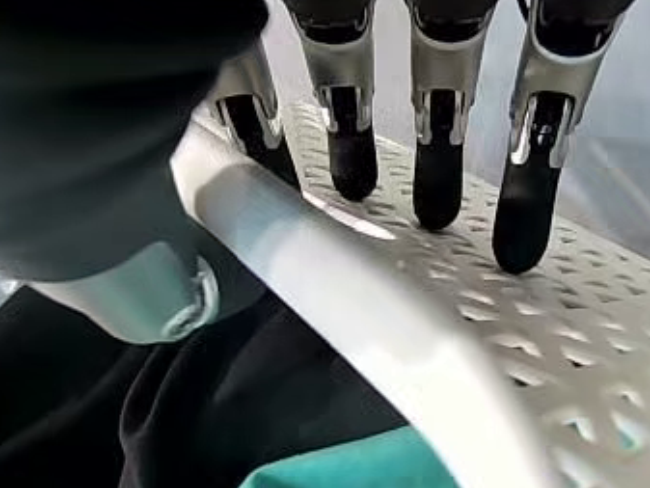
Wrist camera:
Who's farther from the camera here, pixel (546, 137) or pixel (197, 456)?
Answer: pixel (197, 456)
Who's farther from the camera here, pixel (514, 303) or pixel (114, 263)?
Answer: pixel (514, 303)
Who's farther from the camera here, pixel (469, 427) or pixel (425, 64)?
Answer: pixel (425, 64)
Quick one: depth of pixel (548, 151), in metres?
Answer: 0.116
Measure how far pixel (546, 137) and pixel (114, 263) are from each other. Give it in metres.
Answer: 0.080
